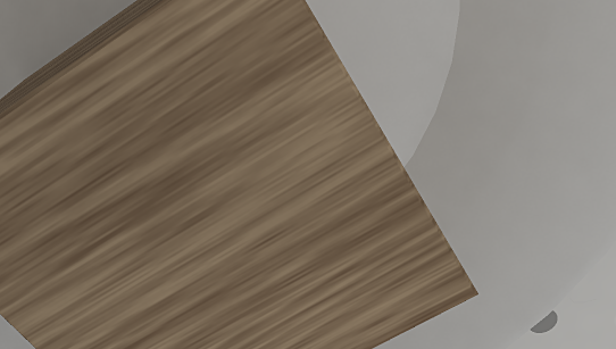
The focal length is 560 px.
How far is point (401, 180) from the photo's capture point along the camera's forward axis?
75 millimetres

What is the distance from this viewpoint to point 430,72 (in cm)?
13.2

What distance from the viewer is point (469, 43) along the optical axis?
0.425 ft

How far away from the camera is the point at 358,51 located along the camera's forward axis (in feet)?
0.419

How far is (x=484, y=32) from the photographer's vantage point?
12.8 cm

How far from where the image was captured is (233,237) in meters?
0.075

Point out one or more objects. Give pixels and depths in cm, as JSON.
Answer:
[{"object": "block", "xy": [190, 202], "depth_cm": 7.2}]
